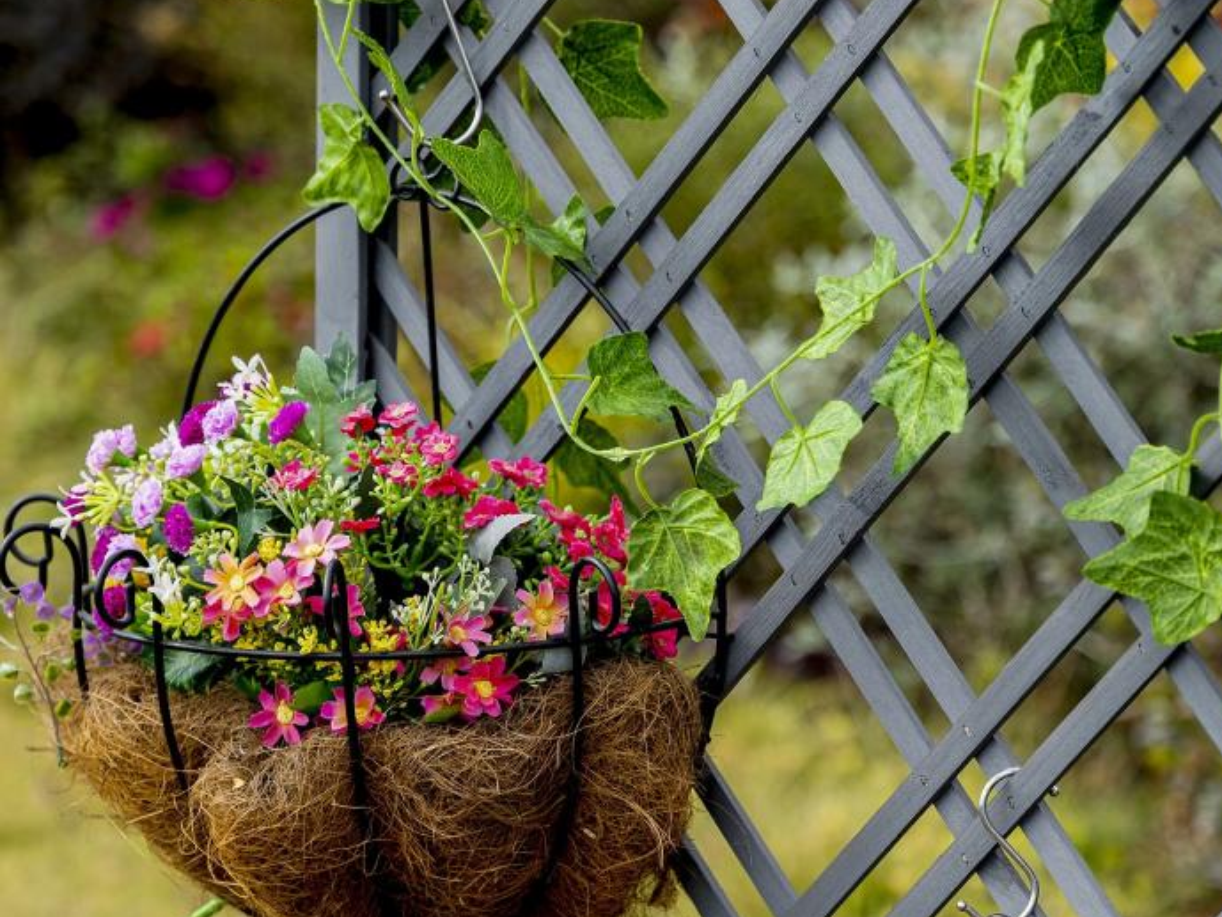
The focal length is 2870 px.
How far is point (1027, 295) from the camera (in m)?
1.539
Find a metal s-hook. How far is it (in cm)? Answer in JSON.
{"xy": [1004, 852], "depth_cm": 157.9}
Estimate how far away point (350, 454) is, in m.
1.632
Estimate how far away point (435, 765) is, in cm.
155.4
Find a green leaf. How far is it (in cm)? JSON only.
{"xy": [683, 554], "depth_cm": 160.8}
